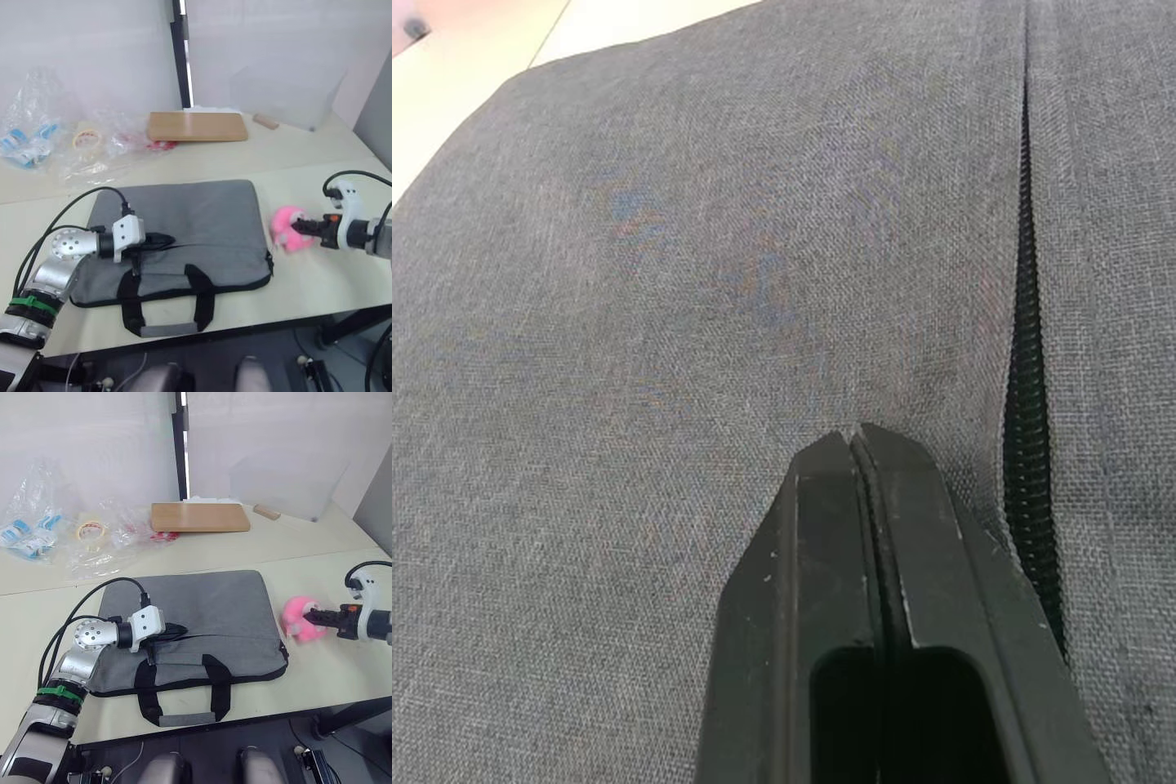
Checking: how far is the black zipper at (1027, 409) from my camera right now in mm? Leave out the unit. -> 84
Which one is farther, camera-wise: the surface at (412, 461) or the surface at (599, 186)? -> surface at (599, 186)
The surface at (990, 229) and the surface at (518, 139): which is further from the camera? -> surface at (518, 139)
